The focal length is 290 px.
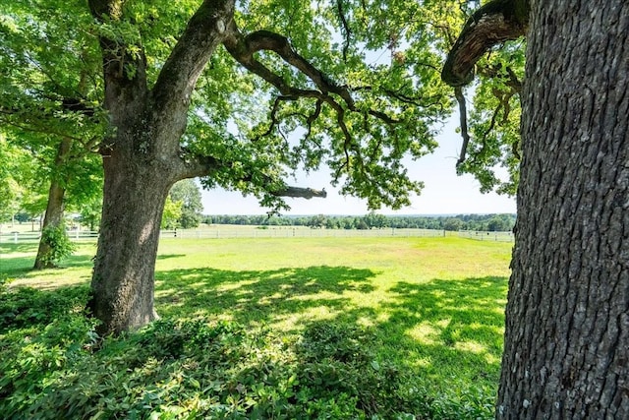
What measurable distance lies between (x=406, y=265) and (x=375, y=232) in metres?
20.6

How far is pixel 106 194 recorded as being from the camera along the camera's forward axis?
12.9 ft

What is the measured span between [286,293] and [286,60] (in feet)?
17.3

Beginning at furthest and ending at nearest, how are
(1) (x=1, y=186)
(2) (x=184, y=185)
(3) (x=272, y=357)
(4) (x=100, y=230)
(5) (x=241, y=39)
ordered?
1. (2) (x=184, y=185)
2. (1) (x=1, y=186)
3. (5) (x=241, y=39)
4. (4) (x=100, y=230)
5. (3) (x=272, y=357)

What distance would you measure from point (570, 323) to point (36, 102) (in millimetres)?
4937

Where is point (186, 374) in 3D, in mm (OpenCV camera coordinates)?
(-818, 1047, 1829)

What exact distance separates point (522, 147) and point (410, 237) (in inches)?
1216

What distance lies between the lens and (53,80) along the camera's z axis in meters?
3.68

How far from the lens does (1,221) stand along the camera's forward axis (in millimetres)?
27516

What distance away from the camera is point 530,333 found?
1237mm

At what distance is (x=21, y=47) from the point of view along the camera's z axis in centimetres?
319

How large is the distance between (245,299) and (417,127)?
20.7 ft

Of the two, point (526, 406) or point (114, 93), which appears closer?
point (526, 406)

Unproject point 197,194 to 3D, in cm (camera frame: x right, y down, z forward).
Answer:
(-2107, -282, 5147)

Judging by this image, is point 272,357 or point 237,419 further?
point 272,357

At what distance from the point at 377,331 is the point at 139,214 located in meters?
4.05

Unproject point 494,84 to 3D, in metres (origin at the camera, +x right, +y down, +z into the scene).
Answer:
(2.92, -2.03, 4.64)

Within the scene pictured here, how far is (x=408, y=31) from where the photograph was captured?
5.59 m

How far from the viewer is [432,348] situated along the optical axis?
417 cm

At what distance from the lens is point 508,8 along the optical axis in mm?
1979

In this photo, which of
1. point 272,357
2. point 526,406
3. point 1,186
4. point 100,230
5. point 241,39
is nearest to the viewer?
point 526,406

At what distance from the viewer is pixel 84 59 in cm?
364

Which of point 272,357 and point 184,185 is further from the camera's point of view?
point 184,185
